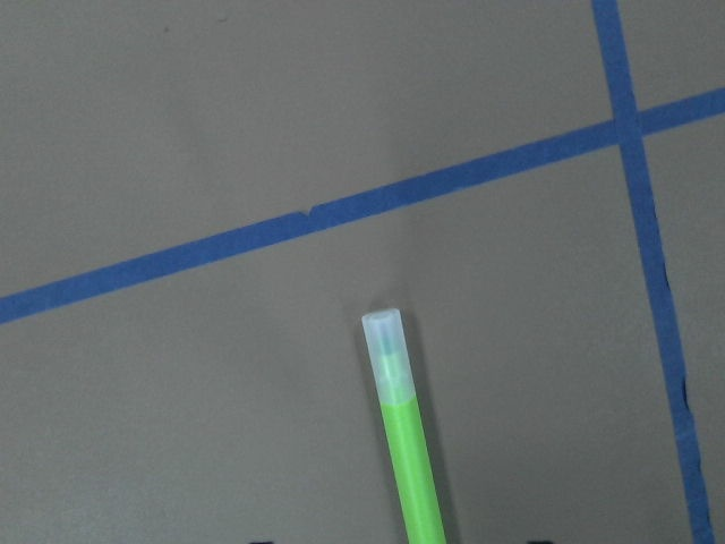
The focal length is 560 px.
Measured from the camera, the point at <613, 396> is 24.6 cm away.
The vector from the point at <220, 324> to the point at <613, 396> has a length of 17.4 cm.
The z-distance from the camera to the point at <408, 491> is 23.4 cm.
Seen from the camera, the point at <250, 138> lies at a depth of 22.5 cm.
In camera coordinates, the point at <153, 137> has a depth of 22.4 cm.
